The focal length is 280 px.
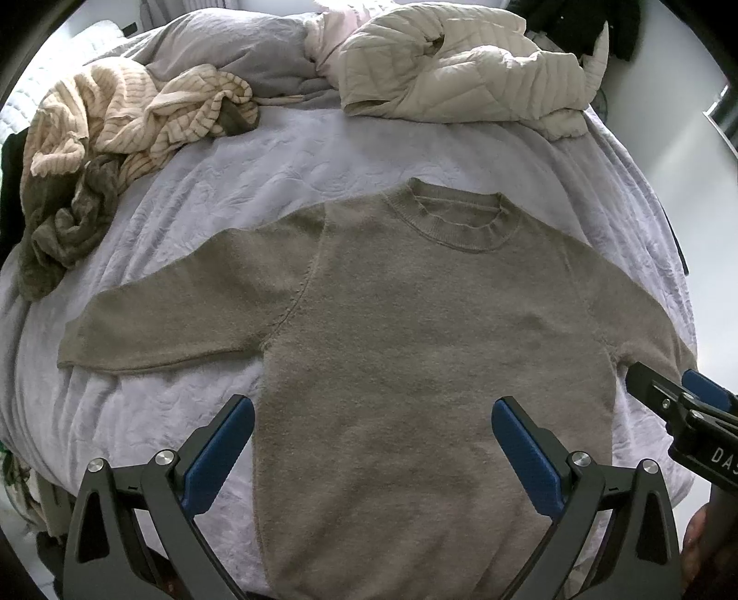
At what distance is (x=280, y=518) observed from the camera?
0.213 meters

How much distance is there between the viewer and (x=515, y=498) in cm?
21.5

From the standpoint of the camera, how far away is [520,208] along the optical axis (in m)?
0.333

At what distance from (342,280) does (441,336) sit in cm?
11.8

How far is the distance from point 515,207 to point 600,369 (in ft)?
0.799

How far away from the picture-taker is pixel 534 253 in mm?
320

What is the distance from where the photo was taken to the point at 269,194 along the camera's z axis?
0.346 m

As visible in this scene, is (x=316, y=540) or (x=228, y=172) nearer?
(x=316, y=540)

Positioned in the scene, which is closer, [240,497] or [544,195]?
[240,497]

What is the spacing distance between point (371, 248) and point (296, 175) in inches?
6.48

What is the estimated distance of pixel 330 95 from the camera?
0.416 metres

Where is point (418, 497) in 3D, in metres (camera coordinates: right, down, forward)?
(0.045, 0.174, 0.223)

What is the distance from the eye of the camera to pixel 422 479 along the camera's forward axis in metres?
0.231

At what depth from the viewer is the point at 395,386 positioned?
0.860 feet

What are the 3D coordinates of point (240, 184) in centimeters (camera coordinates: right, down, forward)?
(-18.8, -18.5, 35.2)

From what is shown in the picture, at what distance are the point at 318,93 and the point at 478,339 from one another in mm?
521
